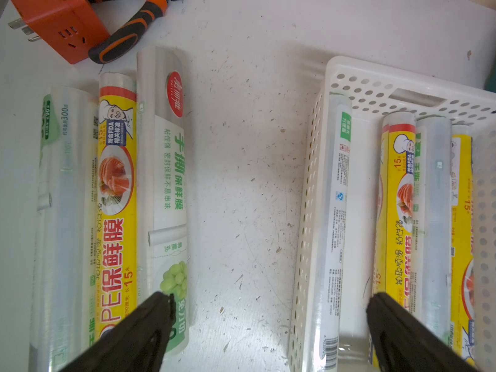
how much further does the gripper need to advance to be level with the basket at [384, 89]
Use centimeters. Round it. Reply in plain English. Along the gripper's pointing direction, the basket at [384, 89] lies ahead of the fingertips by 21 cm.
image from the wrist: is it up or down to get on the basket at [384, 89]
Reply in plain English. In the camera picture, the vertical way to aim at the basket at [384, 89] is up.
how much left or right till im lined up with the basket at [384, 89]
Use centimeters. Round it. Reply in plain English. Seen from the wrist camera, the basket at [384, 89] is offset from the fingertips by 14 cm right.
